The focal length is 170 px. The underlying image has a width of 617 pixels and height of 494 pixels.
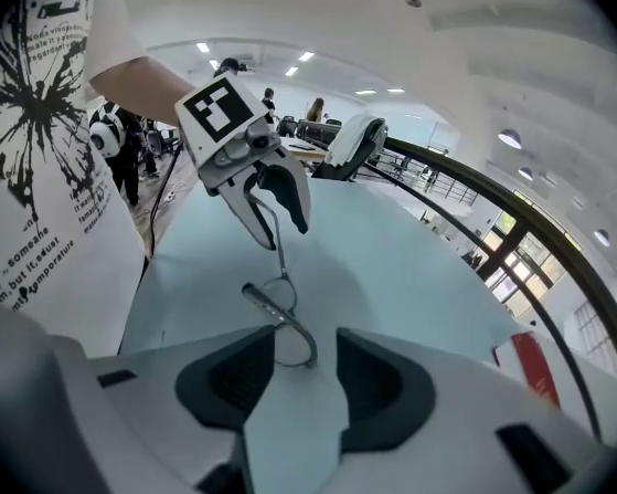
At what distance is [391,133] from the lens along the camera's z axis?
4.381 m

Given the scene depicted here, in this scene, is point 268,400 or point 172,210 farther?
point 172,210

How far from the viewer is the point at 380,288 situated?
28.7cm

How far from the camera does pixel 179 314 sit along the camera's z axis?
0.595ft

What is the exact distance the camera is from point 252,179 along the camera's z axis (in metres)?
0.191

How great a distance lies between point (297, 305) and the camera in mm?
234

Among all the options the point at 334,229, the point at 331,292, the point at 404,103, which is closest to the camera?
the point at 331,292

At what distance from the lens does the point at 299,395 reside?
14.6 cm

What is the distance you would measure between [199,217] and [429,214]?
4.921 m

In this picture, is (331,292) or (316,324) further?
(331,292)

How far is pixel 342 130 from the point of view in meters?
1.023

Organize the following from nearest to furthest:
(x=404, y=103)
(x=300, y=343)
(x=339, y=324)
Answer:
(x=300, y=343)
(x=339, y=324)
(x=404, y=103)

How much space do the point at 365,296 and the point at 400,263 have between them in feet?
0.505

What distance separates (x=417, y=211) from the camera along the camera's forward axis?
12.637 ft

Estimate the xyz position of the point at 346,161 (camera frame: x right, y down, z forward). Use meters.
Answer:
(0.244, -0.555, 1.004)

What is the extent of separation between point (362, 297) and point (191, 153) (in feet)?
1.001

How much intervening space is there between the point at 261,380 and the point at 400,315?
0.252 m

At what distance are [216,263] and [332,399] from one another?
0.844ft

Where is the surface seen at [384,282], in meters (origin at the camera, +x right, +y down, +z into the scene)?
(0.148, 0.069, 0.302)

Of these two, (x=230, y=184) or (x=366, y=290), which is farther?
(x=366, y=290)

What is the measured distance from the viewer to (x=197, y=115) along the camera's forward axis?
0.118 metres

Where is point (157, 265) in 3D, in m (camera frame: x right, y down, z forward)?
(-0.257, 0.032, 0.225)

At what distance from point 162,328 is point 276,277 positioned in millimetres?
180
